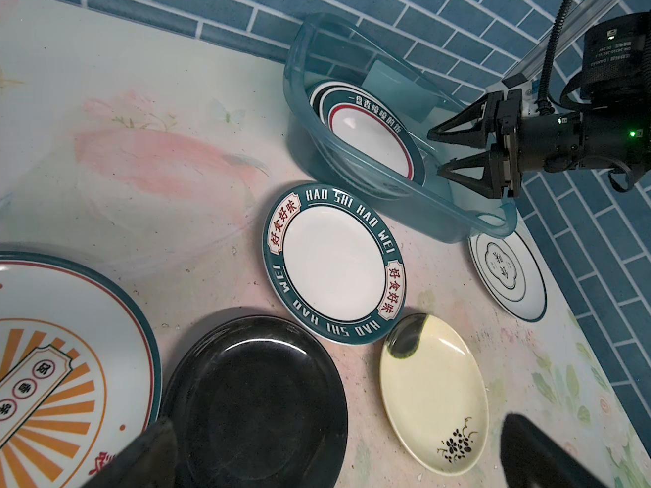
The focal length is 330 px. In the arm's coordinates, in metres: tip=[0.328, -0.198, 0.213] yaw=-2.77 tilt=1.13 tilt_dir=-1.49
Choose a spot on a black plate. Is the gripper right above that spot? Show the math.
Black plate: pixel (255, 399)
Where the gripper would land: (191, 459)
Error right in the picture ≈ 0.041 m
Error up in the picture ≈ 0.038 m
Picture right, in the arm's axes = (cos(yaw), sin(yaw)) = (cos(-2.77), sin(-2.77)) = (-0.932, -0.363)
Picture up, in the arm's axes = (-sin(yaw), cos(yaw)) = (0.363, -0.932)
Move = error right × picture right + error up × picture up = 0.041 × (-0.932, -0.363) + 0.038 × (0.363, -0.932) = (-0.024, -0.050) m
Goal = tip + move = (0.328, -0.198) + (-0.024, -0.050) = (0.304, -0.248) m
Length of the move = √((-0.024)² + (-0.050)²) = 0.055 m
Lined up (within 0.02 m)? 0.055 ≥ 0.02, so no
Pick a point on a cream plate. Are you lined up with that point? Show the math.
Cream plate: pixel (430, 377)
Where the gripper would land: (191, 459)
Error right in the picture ≈ 0.242 m
Error up in the picture ≈ 0.074 m
Picture right, in the arm's axes = (cos(yaw), sin(yaw)) = (cos(-2.77), sin(-2.77)) = (-0.932, -0.363)
Picture up, in the arm's axes = (-sin(yaw), cos(yaw)) = (0.363, -0.932)
Move = error right × picture right + error up × picture up = 0.242 × (-0.932, -0.363) + 0.074 × (0.363, -0.932) = (-0.199, -0.157) m
Goal = tip + move = (0.328, -0.198) + (-0.199, -0.157) = (0.129, -0.355) m
Length of the move = √((-0.199)² + (-0.157)²) = 0.253 m
Lined up (within 0.02 m)? 0.253 ≥ 0.02, so no
